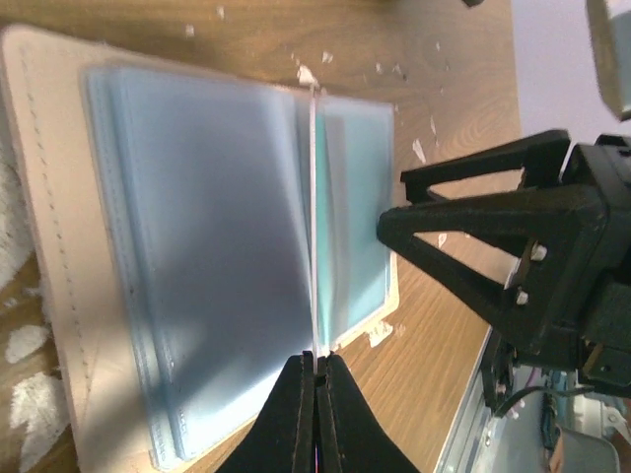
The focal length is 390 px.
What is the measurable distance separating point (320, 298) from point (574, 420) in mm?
1456

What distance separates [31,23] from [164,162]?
0.119 ft

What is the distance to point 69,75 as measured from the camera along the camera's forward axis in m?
0.08

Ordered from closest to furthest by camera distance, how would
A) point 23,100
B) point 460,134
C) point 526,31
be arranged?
point 23,100
point 460,134
point 526,31

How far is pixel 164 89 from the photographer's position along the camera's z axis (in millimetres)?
95

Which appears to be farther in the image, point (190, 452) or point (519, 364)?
point (519, 364)

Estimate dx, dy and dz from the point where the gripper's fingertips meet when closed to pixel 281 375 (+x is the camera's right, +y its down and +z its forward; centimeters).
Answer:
(-0.7, -0.6, -1.5)

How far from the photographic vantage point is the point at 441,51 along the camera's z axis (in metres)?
0.28

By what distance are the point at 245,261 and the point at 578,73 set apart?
631 millimetres

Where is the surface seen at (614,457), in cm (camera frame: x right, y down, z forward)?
(67.3, 48.6, 86.0)

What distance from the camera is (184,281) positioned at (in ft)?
0.33

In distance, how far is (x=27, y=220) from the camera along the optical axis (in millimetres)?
76

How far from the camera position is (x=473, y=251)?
349 mm

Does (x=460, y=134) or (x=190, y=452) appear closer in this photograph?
(x=190, y=452)

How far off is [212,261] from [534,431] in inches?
29.10

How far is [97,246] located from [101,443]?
1.70 inches

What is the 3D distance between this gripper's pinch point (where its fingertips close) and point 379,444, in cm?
4.1

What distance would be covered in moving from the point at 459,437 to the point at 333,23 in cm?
31.3

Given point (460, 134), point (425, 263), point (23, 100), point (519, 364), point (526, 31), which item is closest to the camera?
point (23, 100)

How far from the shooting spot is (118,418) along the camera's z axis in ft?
0.28

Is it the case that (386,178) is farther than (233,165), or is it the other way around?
(386,178)

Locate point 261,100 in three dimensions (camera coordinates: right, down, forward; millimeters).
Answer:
(-17, -45, 122)

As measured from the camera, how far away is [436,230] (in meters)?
0.16

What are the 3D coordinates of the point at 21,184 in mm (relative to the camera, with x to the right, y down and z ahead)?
(-58, -11, 75)

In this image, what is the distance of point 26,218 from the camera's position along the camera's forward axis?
0.08m

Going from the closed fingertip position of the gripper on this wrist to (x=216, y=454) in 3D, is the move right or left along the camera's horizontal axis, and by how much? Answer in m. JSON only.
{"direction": "left", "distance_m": 0.030}

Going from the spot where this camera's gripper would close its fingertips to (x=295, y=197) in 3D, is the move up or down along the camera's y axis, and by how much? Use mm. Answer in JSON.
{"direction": "up", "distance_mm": 49}
